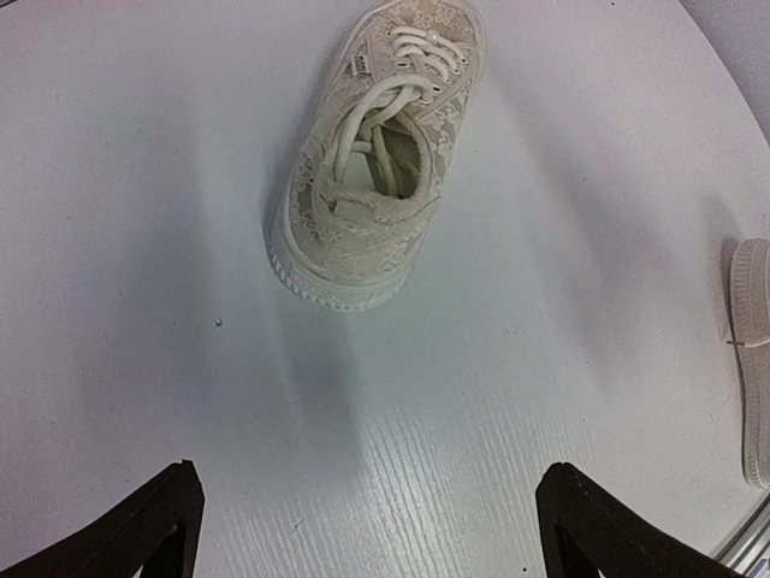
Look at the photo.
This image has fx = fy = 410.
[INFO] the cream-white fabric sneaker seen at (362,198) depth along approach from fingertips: 3.4 in
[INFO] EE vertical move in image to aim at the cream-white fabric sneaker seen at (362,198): up
